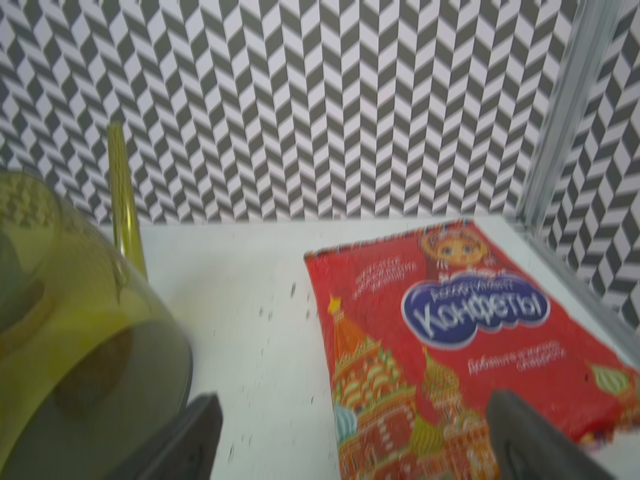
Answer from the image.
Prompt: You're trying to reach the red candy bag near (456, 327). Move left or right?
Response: Right.

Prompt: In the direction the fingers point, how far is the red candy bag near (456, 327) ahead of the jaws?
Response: Around 10.1 cm.

